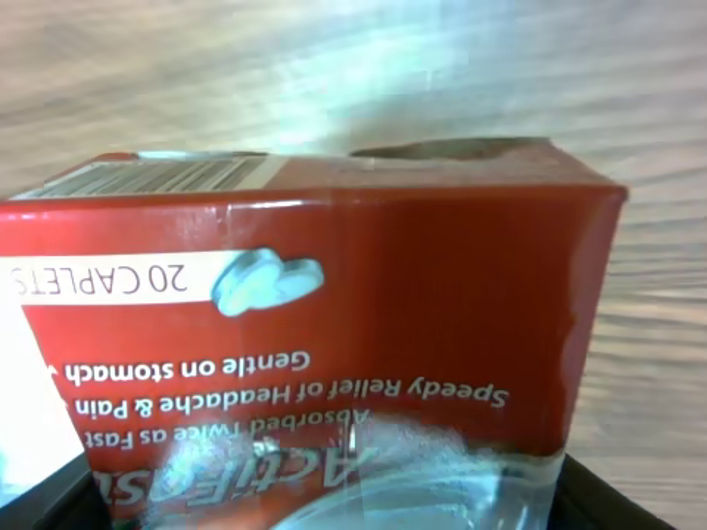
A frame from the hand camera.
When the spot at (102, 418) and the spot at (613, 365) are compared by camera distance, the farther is the spot at (613, 365).
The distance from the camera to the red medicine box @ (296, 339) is 0.057 m.
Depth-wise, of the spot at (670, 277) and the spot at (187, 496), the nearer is the spot at (187, 496).
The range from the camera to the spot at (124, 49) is 0.194 m.
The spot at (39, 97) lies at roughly 0.203 m from the camera.
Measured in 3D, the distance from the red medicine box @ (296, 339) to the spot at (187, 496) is 0.031 m.
